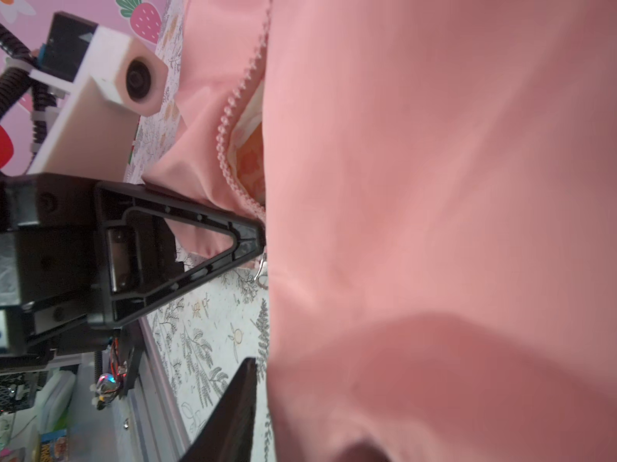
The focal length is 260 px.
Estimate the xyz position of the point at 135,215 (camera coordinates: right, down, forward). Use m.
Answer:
(-0.084, -0.007, 0.121)

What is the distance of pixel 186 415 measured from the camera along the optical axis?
0.616ft

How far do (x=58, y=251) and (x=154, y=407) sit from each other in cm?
19.7

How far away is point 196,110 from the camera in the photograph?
11.9cm

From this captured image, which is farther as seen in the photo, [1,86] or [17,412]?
[17,412]

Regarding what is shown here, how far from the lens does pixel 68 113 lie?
11.7 centimetres

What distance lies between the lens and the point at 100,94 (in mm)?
125

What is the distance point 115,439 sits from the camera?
0.291 m

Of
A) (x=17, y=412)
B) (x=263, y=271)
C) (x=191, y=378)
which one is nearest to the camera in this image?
(x=263, y=271)

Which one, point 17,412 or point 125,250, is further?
point 17,412

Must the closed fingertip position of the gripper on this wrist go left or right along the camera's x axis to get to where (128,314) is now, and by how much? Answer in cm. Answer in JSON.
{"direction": "left", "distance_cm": 7.9}

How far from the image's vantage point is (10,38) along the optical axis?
0.451ft

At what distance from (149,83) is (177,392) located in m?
0.211

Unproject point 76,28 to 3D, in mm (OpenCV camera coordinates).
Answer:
(-114, -93, 119)

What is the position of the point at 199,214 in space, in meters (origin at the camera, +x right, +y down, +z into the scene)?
(-0.053, -0.008, 0.124)

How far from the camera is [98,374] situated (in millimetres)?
305

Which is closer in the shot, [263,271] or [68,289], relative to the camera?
[68,289]

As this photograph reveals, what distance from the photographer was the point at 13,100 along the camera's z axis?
12.3 centimetres

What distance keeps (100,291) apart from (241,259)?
6.4 centimetres

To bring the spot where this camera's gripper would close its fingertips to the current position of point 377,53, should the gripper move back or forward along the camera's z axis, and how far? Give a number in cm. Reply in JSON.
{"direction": "back", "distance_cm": 3.9}

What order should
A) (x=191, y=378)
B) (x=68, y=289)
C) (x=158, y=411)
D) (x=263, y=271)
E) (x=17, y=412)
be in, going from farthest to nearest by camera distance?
1. (x=17, y=412)
2. (x=158, y=411)
3. (x=191, y=378)
4. (x=263, y=271)
5. (x=68, y=289)

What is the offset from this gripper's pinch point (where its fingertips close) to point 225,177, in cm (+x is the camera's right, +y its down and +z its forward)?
(-3.3, -7.2, 2.4)

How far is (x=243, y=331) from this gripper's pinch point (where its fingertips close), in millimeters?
66

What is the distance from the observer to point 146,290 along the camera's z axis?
4.79 inches

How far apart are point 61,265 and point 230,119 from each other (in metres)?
0.090

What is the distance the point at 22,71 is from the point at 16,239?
97 mm

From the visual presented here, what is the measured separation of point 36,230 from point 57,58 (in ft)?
0.280
